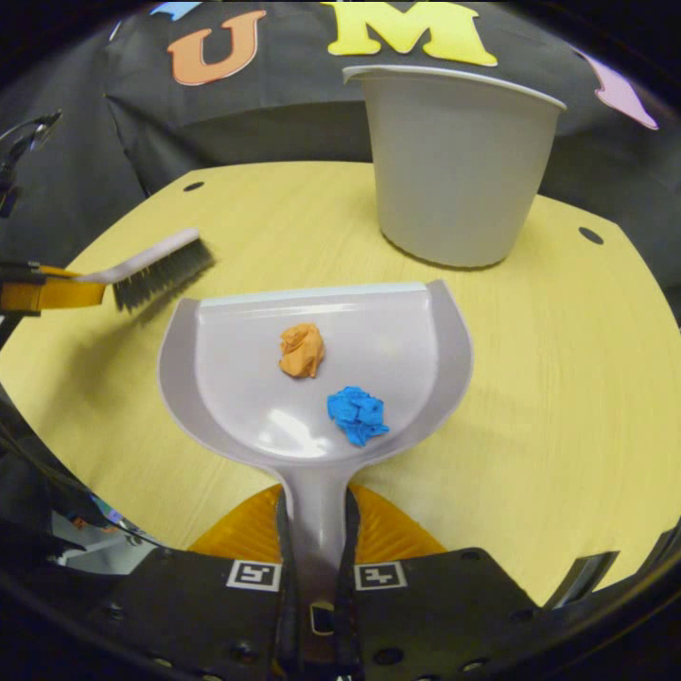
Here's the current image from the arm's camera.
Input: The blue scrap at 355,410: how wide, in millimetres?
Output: I'd put it at 28 millimetres.
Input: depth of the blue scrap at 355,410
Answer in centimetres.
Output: The depth is 17.1 centimetres.
